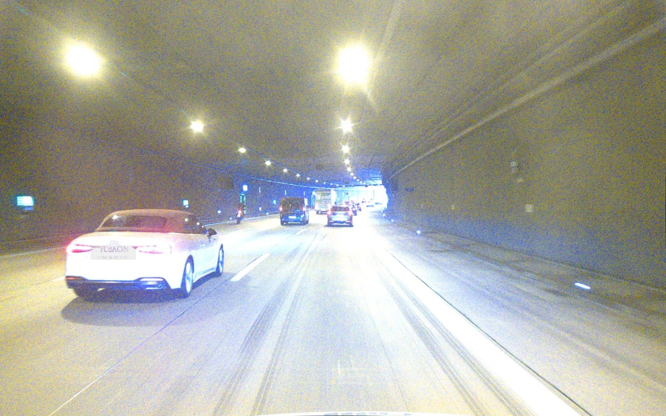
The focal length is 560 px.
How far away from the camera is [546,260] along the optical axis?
14.2m

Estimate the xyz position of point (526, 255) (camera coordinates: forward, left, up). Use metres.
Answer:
(15.57, -5.22, -1.34)

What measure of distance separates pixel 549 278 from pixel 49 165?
729 inches

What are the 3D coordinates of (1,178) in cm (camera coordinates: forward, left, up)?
(1822, 1097, 83)

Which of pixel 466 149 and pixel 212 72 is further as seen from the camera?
pixel 466 149

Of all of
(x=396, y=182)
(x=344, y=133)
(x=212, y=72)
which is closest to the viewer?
(x=212, y=72)

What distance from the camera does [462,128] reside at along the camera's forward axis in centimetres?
2285

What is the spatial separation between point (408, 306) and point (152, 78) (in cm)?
1130

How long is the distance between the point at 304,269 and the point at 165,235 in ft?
16.9

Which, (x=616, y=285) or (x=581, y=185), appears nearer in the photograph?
(x=616, y=285)

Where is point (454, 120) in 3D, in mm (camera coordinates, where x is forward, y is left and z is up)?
(22253, -4623, 3202)

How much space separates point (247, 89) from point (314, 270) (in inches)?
296

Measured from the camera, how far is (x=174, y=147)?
112 feet

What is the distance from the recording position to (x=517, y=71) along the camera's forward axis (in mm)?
14256

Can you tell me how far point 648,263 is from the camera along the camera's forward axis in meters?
9.60

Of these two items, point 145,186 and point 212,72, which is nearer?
point 212,72

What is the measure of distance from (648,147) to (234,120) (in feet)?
58.7

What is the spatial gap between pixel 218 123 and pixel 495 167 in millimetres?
12839

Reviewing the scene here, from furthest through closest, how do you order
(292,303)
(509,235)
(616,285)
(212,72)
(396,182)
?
(396,182) → (509,235) → (212,72) → (616,285) → (292,303)

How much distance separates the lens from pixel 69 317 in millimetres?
7534

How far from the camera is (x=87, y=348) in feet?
19.2

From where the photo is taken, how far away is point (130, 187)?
29677 millimetres

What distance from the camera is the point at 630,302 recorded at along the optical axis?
8.54 meters
